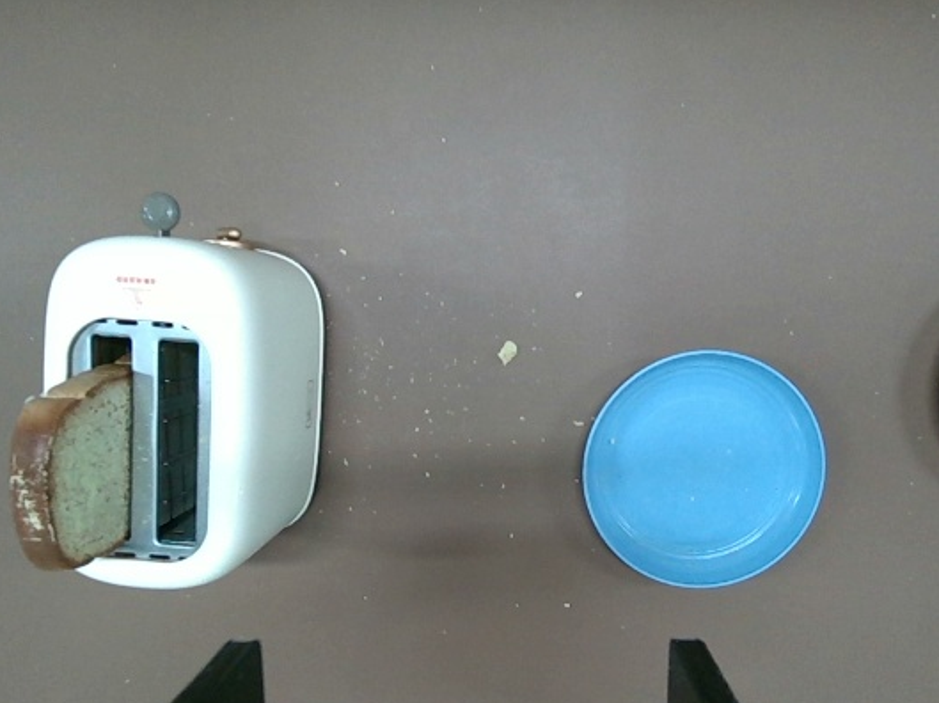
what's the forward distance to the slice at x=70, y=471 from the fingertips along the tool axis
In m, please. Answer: Something like 0.204 meters.
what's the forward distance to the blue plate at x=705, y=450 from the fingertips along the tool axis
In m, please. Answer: Something like 0.413 meters.
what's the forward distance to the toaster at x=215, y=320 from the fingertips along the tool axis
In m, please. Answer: Something like 0.256 meters.
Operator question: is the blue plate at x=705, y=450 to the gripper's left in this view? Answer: nope
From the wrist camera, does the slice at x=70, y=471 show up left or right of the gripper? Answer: Left, that's it.
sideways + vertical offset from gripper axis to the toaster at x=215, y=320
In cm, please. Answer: It's 16.8 centimeters to the left and 8.5 centimeters up in the gripper's frame.
